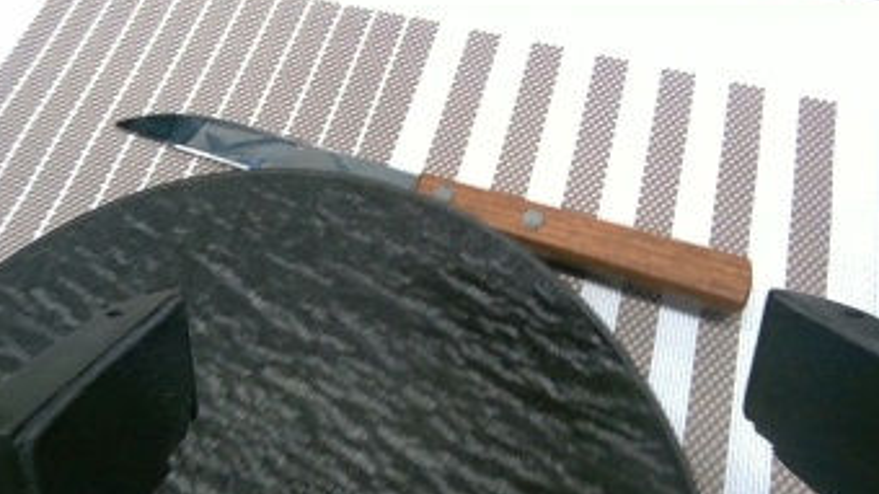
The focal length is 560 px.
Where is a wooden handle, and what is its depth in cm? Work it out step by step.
Pixel: (665, 265)
Edges: (576, 264), (589, 217)
Apparent span = √((589 - 576)² + (264 - 217)²) = 49 px
True span ≈ 1.4 cm
Distance from the camera = focal length · true span / apparent span = 560 · 1.4 / 49 = 16.0 cm
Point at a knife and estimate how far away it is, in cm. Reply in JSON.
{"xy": [595, 247], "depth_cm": 15.6}
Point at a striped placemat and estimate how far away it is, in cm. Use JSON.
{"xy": [691, 153], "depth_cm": 17.8}
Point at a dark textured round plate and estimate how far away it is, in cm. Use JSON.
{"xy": [430, 443], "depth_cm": 13.9}
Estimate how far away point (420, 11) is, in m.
0.20
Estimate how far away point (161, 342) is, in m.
0.08
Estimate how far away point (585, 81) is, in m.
0.19
